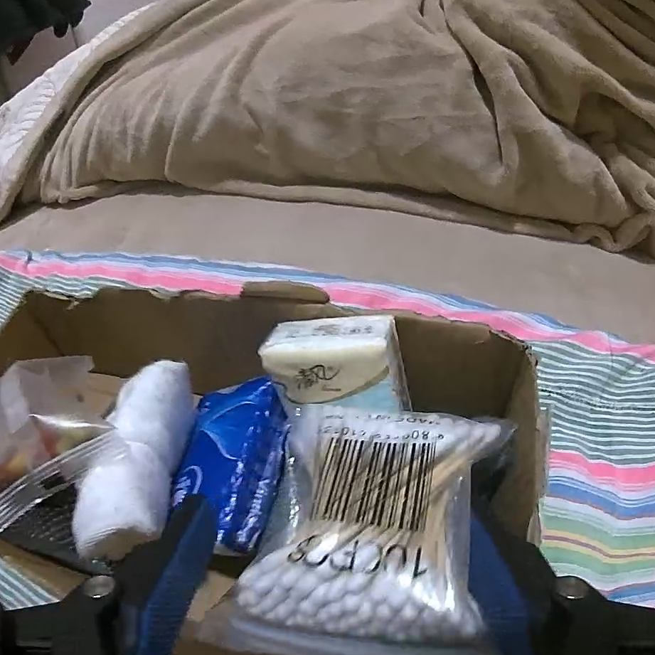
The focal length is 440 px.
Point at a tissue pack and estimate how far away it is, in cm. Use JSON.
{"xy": [335, 359], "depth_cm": 14.2}
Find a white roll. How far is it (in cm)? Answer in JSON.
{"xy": [136, 458], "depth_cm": 14.1}
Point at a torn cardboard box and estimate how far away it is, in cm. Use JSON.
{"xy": [525, 380], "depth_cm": 13.6}
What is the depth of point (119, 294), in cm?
18.3
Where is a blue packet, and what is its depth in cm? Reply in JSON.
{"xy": [235, 458], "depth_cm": 15.6}
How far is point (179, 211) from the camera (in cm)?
40.1
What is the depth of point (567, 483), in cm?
17.3
